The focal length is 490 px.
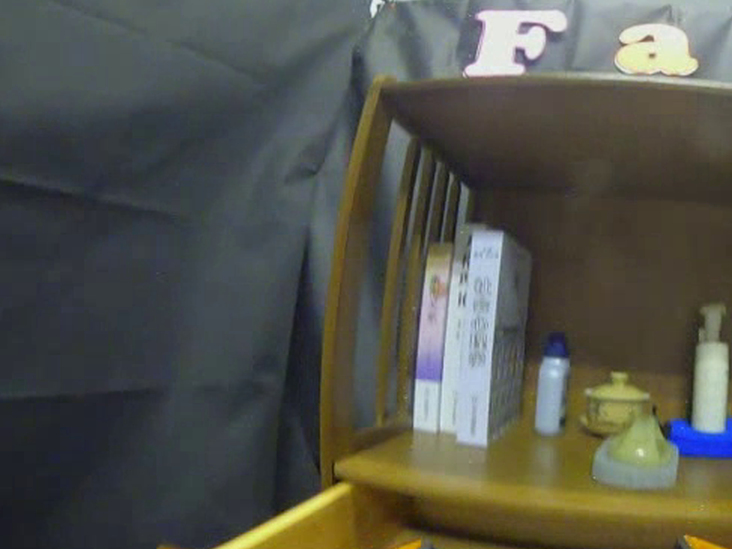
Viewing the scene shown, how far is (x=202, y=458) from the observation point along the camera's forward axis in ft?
3.05

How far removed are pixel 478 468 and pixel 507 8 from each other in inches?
63.75

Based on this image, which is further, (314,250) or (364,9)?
(364,9)

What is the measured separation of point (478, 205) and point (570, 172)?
19.4cm

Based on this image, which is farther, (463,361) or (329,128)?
(329,128)

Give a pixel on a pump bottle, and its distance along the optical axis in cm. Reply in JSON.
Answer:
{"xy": [710, 367], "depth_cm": 46.6}

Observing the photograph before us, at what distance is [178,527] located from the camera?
841 millimetres

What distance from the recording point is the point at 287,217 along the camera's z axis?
111.1cm

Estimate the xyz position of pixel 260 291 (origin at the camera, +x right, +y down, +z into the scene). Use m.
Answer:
(-0.229, 0.034, 1.048)

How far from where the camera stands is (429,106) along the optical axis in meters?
0.44

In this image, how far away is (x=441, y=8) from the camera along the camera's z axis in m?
1.45

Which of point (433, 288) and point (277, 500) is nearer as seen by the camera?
point (433, 288)

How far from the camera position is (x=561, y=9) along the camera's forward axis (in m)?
1.33

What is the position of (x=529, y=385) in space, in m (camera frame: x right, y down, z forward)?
(0.219, 0.174, 0.626)

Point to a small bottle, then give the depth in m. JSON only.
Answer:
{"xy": [552, 384], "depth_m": 0.512}

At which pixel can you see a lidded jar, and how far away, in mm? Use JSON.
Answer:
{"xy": [617, 402], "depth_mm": 483}

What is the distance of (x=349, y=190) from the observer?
0.41 meters

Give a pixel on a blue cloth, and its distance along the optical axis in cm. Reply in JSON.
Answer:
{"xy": [722, 439], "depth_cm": 38.1}

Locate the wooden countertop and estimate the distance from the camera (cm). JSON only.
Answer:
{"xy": [541, 485], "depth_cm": 34.1}

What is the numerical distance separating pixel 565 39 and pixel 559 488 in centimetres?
145.9

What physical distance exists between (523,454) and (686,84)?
414mm

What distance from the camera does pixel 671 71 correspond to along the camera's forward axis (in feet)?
3.62
